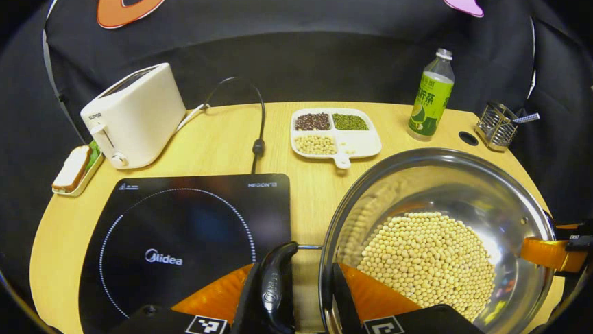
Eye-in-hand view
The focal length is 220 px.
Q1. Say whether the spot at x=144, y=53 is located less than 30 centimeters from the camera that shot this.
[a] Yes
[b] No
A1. b

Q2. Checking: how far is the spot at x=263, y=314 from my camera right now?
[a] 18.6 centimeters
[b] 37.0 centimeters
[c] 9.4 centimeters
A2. c

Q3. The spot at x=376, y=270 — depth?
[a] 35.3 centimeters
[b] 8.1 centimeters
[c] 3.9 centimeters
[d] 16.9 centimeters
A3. d

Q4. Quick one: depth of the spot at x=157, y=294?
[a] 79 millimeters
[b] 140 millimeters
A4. b

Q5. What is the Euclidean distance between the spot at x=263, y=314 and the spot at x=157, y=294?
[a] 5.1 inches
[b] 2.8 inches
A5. a

